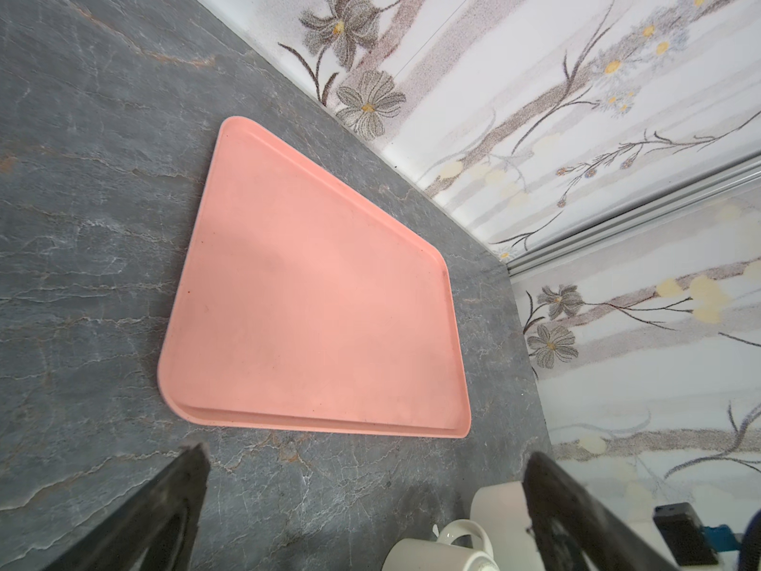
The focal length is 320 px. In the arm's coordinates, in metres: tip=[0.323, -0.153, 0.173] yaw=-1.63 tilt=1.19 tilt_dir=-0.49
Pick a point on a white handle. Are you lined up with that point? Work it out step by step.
White handle: pixel (460, 528)
Going straight down, the gripper lands at: (169, 479)
Gap right in the picture ≈ 0.271 m
Gap up in the picture ≈ -0.040 m
Picture right, in the arm's axes = (cos(yaw), sin(yaw)) = (cos(-1.63), sin(-1.63)) = (-0.059, -0.998)
Picture up, in the arm's axes = (-sin(yaw), cos(yaw)) = (0.998, -0.059)
Move = gap right · picture right + gap up · picture up = 0.271 · (-0.059, -0.998) + (-0.040) · (0.998, -0.059) = (-0.056, -0.268) m
Target = tip + move = (0.323, -0.153) + (-0.056, -0.268) = (0.267, -0.421) m
Distance to move = √((-0.056)² + (-0.268)²) = 0.274 m
Lined up (within 0.02 m)? 0.274 ≥ 0.02, so no
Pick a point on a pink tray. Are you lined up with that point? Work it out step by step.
Pink tray: pixel (311, 338)
Going straight down, the gripper lands at: (169, 479)
Gap right in the picture ≈ 0.091 m
Gap up in the picture ≈ 0.107 m
Picture right, in the arm's axes = (cos(yaw), sin(yaw)) = (cos(-1.63), sin(-1.63)) = (-0.059, -0.998)
Picture up, in the arm's axes = (-sin(yaw), cos(yaw)) = (0.998, -0.059)
Move = gap right · picture right + gap up · picture up = 0.091 · (-0.059, -0.998) + 0.107 · (0.998, -0.059) = (0.101, -0.097) m
Target = tip + move = (0.323, -0.153) + (0.101, -0.097) = (0.424, -0.250) m
Distance to move = √(0.101² + (-0.097)²) = 0.140 m
Lined up (within 0.02 m)? 0.140 ≥ 0.02, so no
